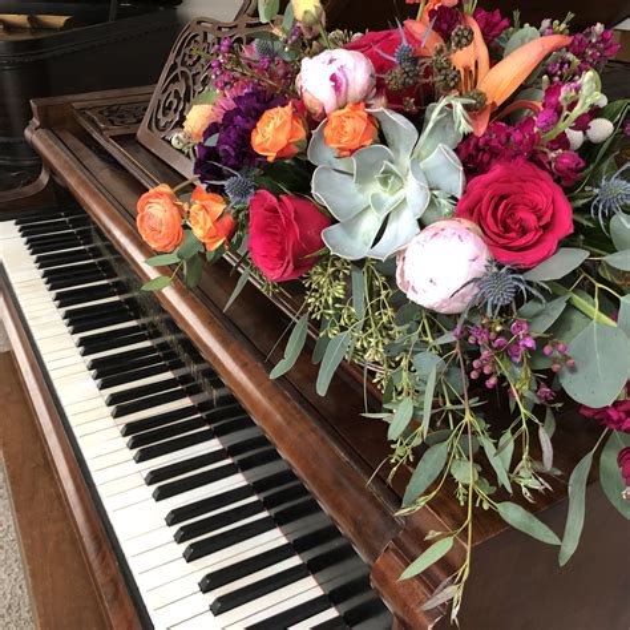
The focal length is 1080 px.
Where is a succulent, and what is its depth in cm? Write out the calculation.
Position in the image: (387, 184)
Endpoints: (322, 235), (457, 126)
Size in the image = √((457 - 322)² + (235 - 126)²) = 174 px
True size ≈ 13.3 cm
Distance from the camera = focal length · true size / size in the image = 1080 · 13.3 / 174 = 82.6 cm
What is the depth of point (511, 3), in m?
1.416
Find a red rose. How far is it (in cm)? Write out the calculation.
Position in the image: (517, 213)
Endpoints: (475, 178), (557, 243)
Size in the image = √((557 - 475)² + (243 - 178)²) = 105 px
True size ≈ 7.5 cm
Distance from the camera = focal length · true size / size in the image = 1080 · 7.5 / 105 = 77.1 cm
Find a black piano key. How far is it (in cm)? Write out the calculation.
Position in the image: (258, 589)
Endpoints: (210, 609), (307, 569)
Size in the image = √((307 - 210)² + (609 - 569)²) = 105 px
True size ≈ 10.2 cm
Distance from the camera = focal length · true size / size in the image = 1080 · 10.2 / 105 = 104.9 cm
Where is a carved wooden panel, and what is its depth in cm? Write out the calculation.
Position in the image: (186, 84)
Endpoints: (152, 150), (218, 21)
Size in the image = √((218 - 152)² + (150 - 21)²) = 145 px
True size ≈ 19.6 cm
Distance from the camera = focal length · true size / size in the image = 1080 · 19.6 / 145 = 146.0 cm
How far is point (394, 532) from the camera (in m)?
0.860
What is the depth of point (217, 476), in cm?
116.4
